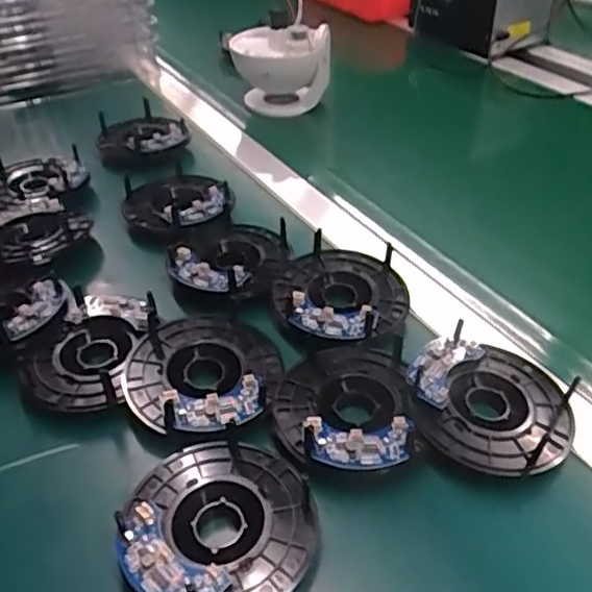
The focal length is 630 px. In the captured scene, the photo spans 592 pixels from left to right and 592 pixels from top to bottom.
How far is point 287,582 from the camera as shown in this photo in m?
0.310

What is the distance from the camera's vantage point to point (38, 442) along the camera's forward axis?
395 millimetres

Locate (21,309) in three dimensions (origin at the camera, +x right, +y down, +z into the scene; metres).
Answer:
(-0.194, 0.009, 0.447)

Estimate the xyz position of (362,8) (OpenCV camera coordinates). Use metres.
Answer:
(0.124, -0.538, 1.187)

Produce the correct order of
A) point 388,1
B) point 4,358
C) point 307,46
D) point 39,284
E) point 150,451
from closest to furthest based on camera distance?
point 150,451, point 4,358, point 39,284, point 307,46, point 388,1

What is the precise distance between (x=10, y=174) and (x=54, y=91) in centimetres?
25.2

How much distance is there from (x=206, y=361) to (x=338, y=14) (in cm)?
100.0

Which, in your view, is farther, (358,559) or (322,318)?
(322,318)

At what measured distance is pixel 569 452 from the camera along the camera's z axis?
375 mm

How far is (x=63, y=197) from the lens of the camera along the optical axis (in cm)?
58.6

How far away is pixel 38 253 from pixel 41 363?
0.122m

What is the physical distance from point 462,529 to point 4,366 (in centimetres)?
30.3

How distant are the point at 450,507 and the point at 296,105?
60.2cm

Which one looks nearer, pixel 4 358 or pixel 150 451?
pixel 150 451

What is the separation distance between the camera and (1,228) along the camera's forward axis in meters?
0.558

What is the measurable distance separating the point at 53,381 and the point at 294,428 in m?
0.162

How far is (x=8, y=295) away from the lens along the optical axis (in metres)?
0.482

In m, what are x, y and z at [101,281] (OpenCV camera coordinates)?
(-0.160, -0.012, 0.522)

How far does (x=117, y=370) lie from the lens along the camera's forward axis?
0.419m

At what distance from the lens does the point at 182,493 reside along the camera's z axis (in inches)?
13.67

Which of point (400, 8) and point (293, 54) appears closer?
point (293, 54)

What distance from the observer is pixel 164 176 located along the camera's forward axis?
645mm

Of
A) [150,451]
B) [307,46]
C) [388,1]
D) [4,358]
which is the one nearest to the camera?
[150,451]
